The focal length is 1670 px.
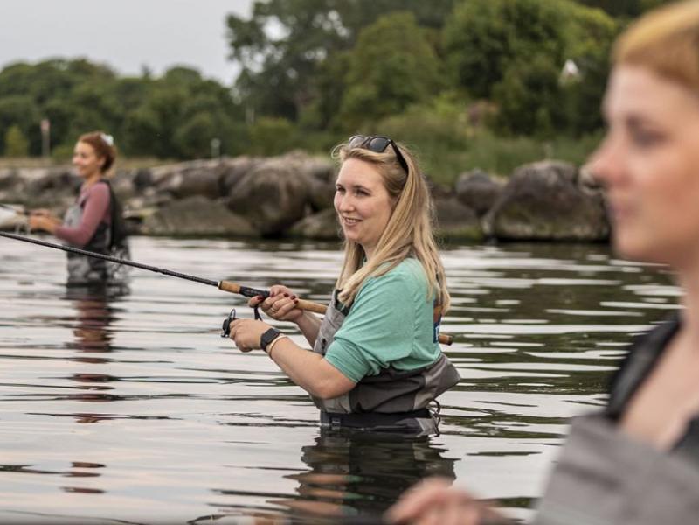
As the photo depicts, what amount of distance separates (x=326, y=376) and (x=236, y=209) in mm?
33964

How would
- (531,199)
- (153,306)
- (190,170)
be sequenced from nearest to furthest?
(153,306) < (531,199) < (190,170)

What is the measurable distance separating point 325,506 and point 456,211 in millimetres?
32482

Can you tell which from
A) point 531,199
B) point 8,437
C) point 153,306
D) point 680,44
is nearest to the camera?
point 680,44

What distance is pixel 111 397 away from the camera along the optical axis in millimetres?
9840

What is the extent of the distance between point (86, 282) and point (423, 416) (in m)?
10.6

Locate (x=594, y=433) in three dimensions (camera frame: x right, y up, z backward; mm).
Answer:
(322, -224, -2209)

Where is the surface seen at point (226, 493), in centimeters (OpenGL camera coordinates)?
(-49, -93, -673)

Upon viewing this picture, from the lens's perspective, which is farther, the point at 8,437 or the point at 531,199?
the point at 531,199

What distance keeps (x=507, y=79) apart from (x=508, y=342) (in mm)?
61672

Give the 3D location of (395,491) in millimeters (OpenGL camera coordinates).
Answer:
(187, -932, -6836)

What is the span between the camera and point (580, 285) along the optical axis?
2148 centimetres

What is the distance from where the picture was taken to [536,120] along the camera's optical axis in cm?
6993

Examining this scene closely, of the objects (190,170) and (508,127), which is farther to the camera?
(508,127)

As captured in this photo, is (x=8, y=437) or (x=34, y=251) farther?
(x=34, y=251)

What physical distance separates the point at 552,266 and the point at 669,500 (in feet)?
78.8

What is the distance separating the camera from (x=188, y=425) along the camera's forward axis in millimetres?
8785

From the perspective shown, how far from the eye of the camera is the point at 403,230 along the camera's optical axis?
22.0 ft

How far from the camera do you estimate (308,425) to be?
8.78m

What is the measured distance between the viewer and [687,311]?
225cm

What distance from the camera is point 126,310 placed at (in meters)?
16.4

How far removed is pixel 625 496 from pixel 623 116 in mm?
486

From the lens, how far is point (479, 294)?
64.3 feet
